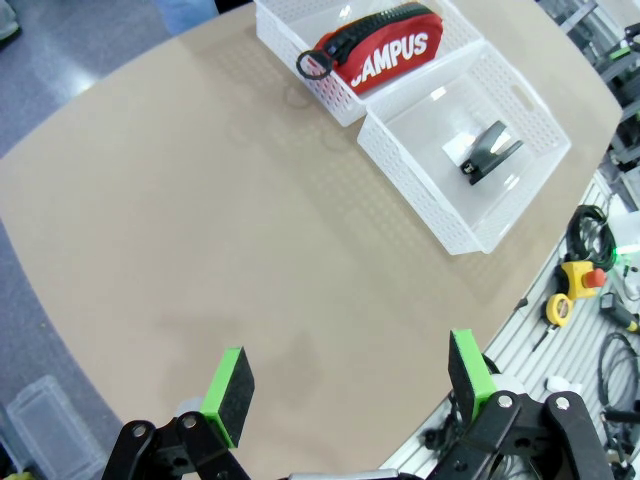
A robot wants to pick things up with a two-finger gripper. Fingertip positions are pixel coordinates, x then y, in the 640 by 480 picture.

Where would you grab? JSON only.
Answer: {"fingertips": [[470, 134], [499, 171]]}

